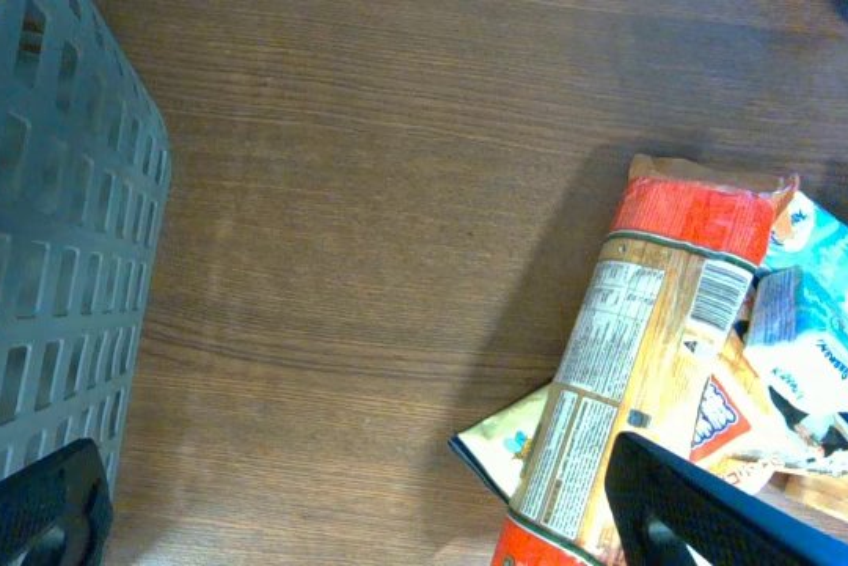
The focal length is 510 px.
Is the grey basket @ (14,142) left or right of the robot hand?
My answer: left.
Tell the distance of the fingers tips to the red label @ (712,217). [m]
Around 0.293 meters to the red label @ (712,217).
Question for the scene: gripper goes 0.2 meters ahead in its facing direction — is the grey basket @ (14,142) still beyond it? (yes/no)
No
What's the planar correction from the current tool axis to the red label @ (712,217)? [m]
It's 0.204 meters to the right and 0.022 meters down.
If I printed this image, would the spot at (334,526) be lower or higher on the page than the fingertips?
In the image, the spot at (334,526) appears lower than the fingertips.
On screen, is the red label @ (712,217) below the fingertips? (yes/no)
No.
